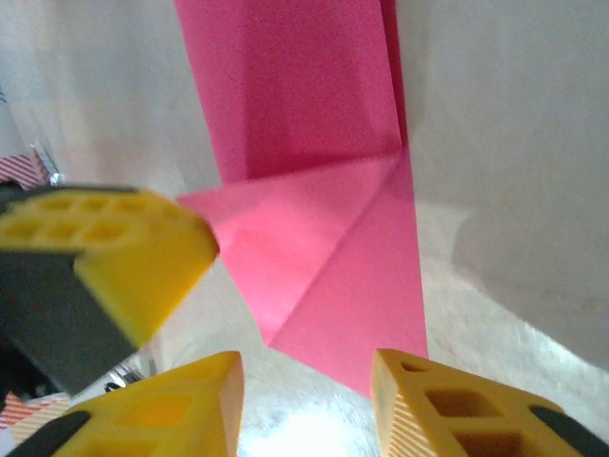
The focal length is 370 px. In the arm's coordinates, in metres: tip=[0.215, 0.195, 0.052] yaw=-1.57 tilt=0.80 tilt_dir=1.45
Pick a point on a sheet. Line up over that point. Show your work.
Sheet: pixel (314, 190)
Going straight down, the gripper lands at: (402, 302)
Error right in the picture ~ -0.038 m
Error up in the picture ~ 0.031 m
Picture right, in the arm's axes = (cos(yaw), sin(yaw)) = (cos(-1.57), sin(-1.57)) = (0.001, -1.000)
Picture up, in the arm's axes = (-sin(yaw), cos(yaw)) = (1.000, 0.001)
Move = error right * picture right + error up * picture up = -0.038 * (0.001, -1.000) + 0.031 * (1.000, 0.001) = (0.031, 0.038) m
Target = tip + move = (0.215, 0.195) + (0.031, 0.038) = (0.246, 0.233) m
Length of the move = sqrt(0.031**2 + 0.038**2) = 0.049 m
Lined up before the move (within 0.02 m)? 0.049 >= 0.02, so no
